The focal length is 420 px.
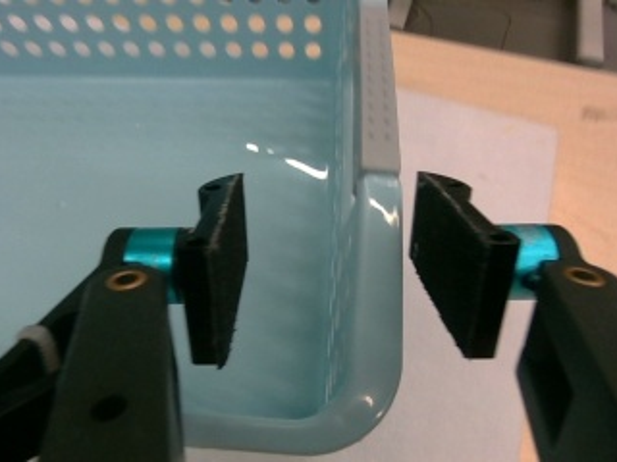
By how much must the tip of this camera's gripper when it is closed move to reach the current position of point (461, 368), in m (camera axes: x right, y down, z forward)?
(0.054, 0.047, 0.051)

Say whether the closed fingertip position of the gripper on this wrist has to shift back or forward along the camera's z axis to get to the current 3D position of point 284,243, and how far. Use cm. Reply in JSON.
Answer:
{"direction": "forward", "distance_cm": 8.0}

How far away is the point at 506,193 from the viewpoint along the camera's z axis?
20.6cm

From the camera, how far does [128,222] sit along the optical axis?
7.83 inches

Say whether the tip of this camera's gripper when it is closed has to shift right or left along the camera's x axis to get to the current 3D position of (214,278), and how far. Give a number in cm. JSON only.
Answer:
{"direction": "left", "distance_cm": 2.3}

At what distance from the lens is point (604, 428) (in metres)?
0.053

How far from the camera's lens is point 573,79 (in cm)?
26.7

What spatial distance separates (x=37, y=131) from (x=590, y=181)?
0.984 ft

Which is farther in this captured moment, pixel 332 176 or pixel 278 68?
pixel 278 68

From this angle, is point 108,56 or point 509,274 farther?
point 108,56

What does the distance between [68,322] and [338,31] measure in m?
0.201

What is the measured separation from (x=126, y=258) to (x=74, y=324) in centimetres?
1.5

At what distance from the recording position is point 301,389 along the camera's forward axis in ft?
0.523

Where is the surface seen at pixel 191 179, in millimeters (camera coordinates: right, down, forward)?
(-59, -26, 210)

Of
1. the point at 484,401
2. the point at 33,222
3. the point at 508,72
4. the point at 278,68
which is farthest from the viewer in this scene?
the point at 508,72

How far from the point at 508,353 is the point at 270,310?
0.096 m

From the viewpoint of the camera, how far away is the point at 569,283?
0.071 metres

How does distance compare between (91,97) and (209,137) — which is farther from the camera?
(91,97)

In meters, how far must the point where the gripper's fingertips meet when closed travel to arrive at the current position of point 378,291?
0.022

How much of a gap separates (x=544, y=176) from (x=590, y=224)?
31 millimetres

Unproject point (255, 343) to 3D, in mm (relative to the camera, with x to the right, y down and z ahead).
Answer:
(-22, 46, 169)

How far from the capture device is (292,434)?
0.270ft

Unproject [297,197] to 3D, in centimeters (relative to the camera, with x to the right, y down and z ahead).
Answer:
(-0.5, -1.7, 20.6)

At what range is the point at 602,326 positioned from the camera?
0.201 feet

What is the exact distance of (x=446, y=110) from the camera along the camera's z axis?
0.777 ft

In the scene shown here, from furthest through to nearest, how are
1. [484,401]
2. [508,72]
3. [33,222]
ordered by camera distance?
[508,72] → [33,222] → [484,401]

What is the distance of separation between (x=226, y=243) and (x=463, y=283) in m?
0.048
